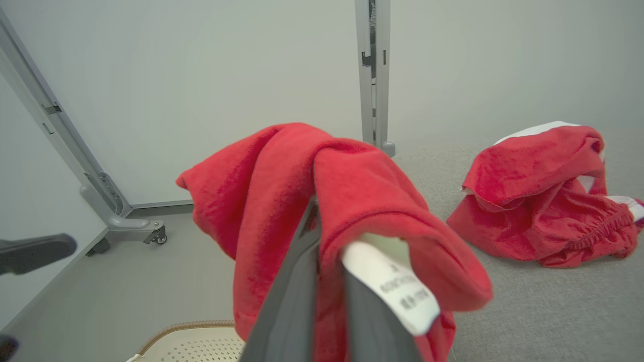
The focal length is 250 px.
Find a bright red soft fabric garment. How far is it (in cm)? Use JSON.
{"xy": [537, 212], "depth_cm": 22.2}
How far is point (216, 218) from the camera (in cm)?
13.7
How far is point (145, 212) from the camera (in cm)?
100.9
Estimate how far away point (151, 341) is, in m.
0.430
